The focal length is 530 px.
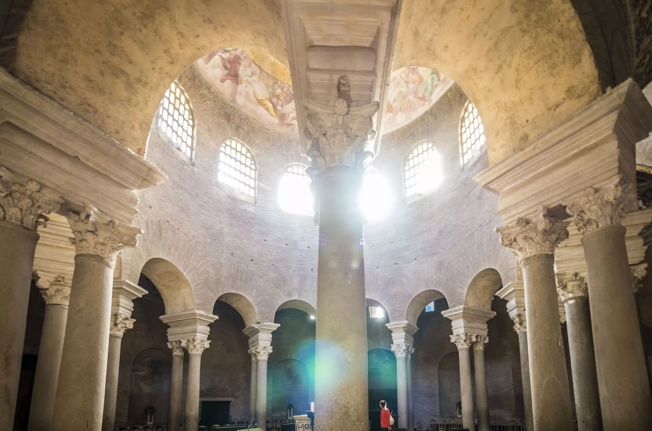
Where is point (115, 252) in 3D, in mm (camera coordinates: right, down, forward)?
(-3003, 526, 7621)

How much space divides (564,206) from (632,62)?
2988mm

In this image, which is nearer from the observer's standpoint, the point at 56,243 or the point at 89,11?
the point at 89,11

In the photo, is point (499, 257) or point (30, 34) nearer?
point (30, 34)

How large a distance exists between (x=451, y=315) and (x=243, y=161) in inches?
361

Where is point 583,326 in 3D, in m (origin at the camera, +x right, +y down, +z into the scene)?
(4.50, 1.94, 9.33)

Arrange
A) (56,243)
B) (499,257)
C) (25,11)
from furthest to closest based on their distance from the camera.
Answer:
(499,257) > (56,243) > (25,11)

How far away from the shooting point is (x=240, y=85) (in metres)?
19.6

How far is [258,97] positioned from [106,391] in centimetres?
1198

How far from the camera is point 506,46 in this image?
8008 mm

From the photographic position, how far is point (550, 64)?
7.55 meters

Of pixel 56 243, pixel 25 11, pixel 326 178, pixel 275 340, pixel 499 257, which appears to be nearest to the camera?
pixel 326 178

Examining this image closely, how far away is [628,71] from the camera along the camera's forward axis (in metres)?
7.80

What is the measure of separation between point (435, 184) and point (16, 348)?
15.4 metres

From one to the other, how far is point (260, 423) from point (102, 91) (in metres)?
12.9

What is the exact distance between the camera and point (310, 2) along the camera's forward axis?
5602 mm

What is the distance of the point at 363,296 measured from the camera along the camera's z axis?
5.31 metres

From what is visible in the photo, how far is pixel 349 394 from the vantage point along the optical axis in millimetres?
4773

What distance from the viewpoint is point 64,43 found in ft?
23.7

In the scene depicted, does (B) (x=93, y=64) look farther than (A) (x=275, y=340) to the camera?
No

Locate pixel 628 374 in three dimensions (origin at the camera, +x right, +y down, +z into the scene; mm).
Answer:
(3388, 1775, 5984)

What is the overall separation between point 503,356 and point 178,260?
12315mm

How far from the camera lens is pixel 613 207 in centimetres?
664
